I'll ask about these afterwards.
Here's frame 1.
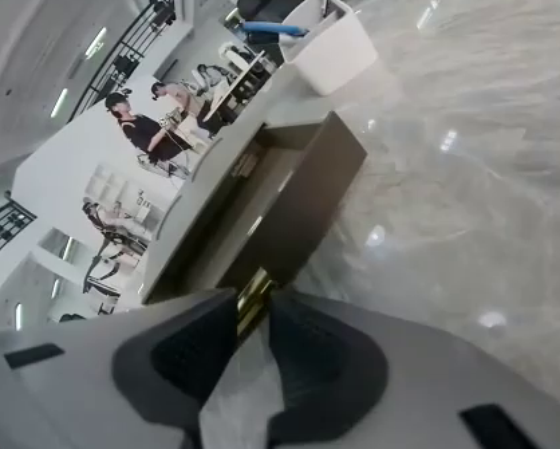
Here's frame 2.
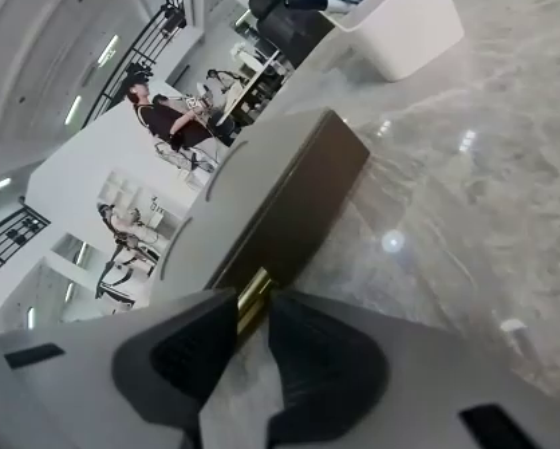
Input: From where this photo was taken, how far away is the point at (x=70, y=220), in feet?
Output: 9.4 feet
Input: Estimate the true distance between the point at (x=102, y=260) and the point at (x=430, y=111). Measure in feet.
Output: 23.2 feet
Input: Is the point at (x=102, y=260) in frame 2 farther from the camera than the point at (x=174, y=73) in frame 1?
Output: Yes
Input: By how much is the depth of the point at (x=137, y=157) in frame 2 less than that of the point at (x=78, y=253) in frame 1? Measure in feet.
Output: 4.7 feet
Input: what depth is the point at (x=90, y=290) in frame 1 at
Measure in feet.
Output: 8.0 feet
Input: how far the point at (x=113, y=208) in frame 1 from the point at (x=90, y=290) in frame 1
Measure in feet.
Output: 4.9 feet
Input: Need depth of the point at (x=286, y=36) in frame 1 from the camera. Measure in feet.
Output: 0.6 feet
